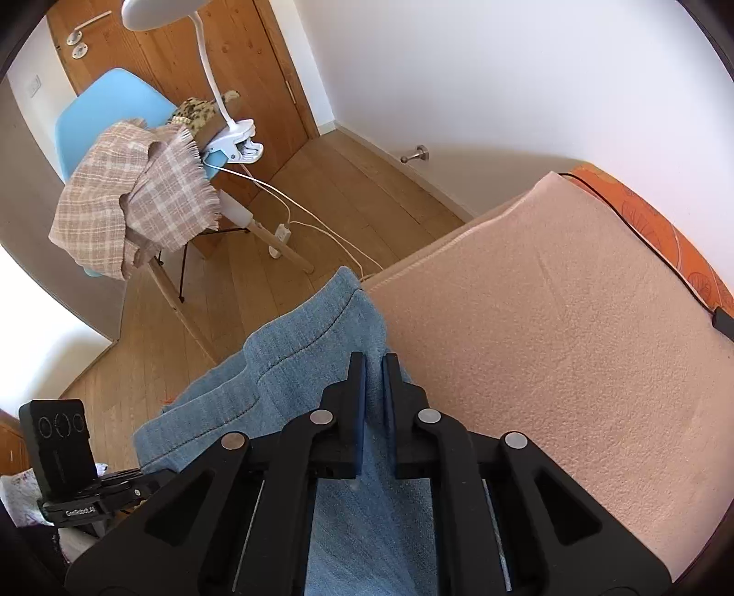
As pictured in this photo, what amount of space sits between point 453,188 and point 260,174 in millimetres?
807

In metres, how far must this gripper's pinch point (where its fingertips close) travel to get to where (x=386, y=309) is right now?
0.109

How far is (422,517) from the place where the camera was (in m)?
0.116

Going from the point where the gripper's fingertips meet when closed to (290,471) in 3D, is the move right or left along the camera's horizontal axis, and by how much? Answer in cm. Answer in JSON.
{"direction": "left", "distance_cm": 2.0}

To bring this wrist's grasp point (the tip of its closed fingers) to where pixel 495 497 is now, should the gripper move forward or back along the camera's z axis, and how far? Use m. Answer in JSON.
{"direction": "back", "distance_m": 0.071}

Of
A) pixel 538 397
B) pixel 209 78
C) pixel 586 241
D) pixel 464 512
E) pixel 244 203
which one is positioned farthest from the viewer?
pixel 244 203

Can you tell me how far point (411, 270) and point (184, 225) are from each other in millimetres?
346

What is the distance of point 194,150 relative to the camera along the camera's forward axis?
33.4cm

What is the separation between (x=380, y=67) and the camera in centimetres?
58.8

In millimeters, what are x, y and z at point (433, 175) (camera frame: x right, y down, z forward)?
(184, -324, 734)

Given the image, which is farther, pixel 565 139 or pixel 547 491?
pixel 565 139

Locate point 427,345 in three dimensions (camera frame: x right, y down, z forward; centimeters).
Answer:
(4.5, 4.1, 20.9)

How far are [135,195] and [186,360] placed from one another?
0.580 metres

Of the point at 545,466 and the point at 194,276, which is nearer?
the point at 545,466

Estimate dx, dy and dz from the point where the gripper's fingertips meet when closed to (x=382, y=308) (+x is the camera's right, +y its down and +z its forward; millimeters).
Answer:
(11, -22, 106)

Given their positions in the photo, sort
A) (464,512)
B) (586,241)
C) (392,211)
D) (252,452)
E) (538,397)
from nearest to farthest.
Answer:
(464,512)
(252,452)
(538,397)
(586,241)
(392,211)

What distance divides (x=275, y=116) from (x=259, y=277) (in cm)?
74.7

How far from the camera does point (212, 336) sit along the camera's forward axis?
29.63 inches

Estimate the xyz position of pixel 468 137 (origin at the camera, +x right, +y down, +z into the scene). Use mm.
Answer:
(210, -320, 500)

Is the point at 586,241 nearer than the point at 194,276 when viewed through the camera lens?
Yes

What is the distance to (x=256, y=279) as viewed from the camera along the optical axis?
81.3 centimetres

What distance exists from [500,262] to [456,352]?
0.300 ft

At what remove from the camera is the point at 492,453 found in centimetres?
6.6

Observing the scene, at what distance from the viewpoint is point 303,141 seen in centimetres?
119.2

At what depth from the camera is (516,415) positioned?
163mm

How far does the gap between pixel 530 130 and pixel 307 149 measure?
3.458 feet

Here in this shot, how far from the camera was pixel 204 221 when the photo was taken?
38.2 cm
